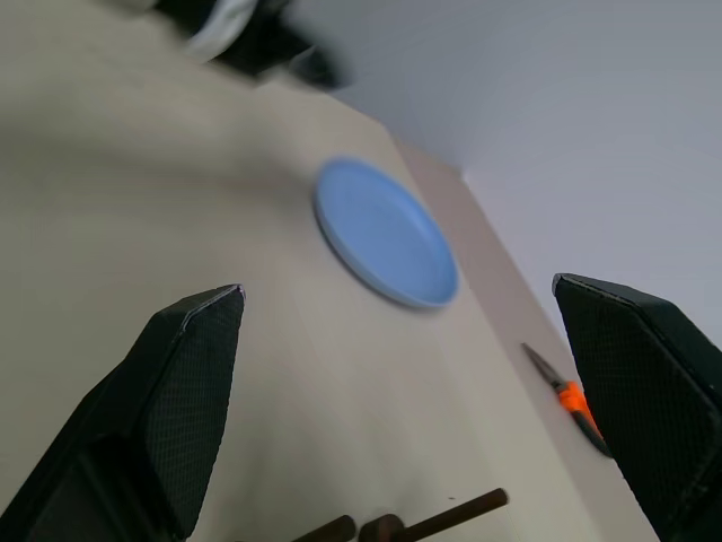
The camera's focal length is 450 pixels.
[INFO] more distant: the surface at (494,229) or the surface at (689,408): surface at (494,229)
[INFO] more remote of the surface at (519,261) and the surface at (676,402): surface at (519,261)
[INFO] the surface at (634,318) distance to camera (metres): 0.072
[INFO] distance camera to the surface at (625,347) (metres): 0.075
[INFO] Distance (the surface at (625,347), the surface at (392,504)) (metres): 0.247
